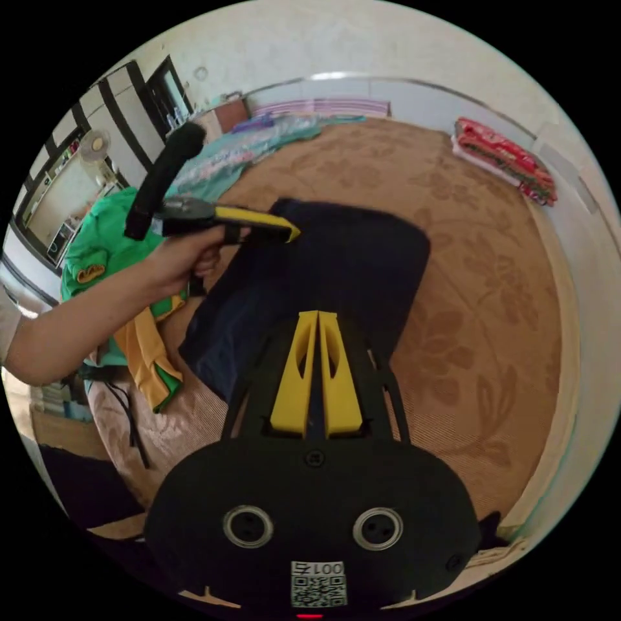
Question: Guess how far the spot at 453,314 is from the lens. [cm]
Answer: Its depth is about 23.5 cm.

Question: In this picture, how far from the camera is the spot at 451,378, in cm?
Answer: Approximately 20.1 cm.

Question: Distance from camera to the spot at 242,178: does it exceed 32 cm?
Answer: Yes.

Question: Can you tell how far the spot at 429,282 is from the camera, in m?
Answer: The spot at 429,282 sits about 0.261 m away.

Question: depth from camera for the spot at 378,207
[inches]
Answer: 13.7 in, roughly.

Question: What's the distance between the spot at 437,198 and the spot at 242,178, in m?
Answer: Approximately 0.614 m.

